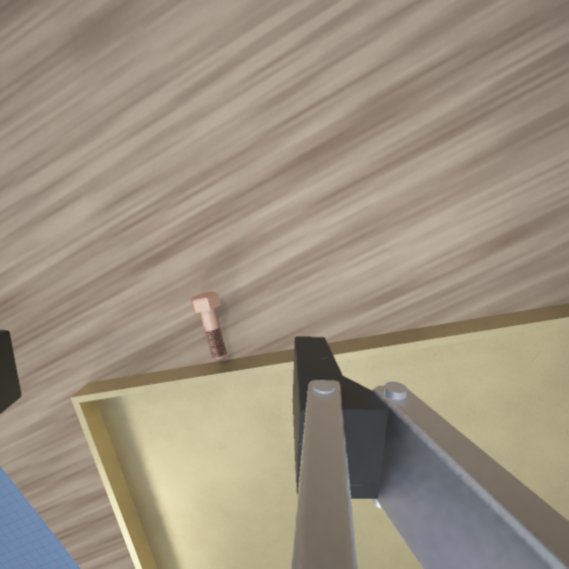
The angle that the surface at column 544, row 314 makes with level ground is 90 degrees.
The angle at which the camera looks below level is 75 degrees.
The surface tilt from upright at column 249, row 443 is 90 degrees.
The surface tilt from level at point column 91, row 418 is 90 degrees.
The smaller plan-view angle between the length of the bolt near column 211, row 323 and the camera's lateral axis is 78 degrees.
